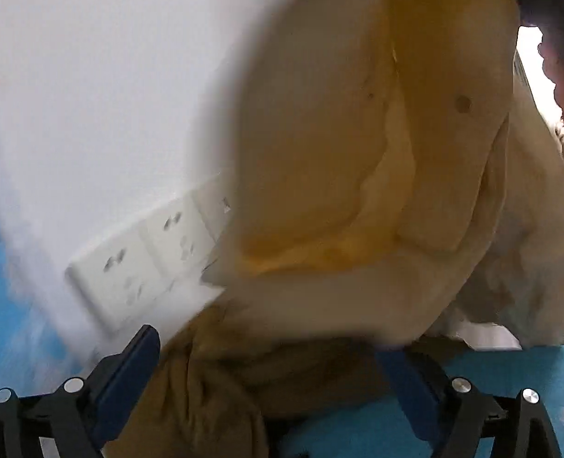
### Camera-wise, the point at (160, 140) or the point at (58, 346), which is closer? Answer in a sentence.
Of the point at (160, 140) and the point at (58, 346), the one in front from the camera's view is the point at (58, 346).

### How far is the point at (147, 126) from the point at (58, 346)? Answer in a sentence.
Measured in 3D, the distance from the point at (147, 126) to the point at (58, 346) is 9.2 inches.

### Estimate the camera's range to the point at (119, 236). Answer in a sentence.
The camera sees the point at (119, 236) at a depth of 9.0 inches.

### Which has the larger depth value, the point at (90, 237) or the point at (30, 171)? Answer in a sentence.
Between the point at (30, 171) and the point at (90, 237), the one that lies farther from the camera is the point at (90, 237).

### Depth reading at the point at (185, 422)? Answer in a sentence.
The point at (185, 422) appears at a camera distance of 8.0 inches.

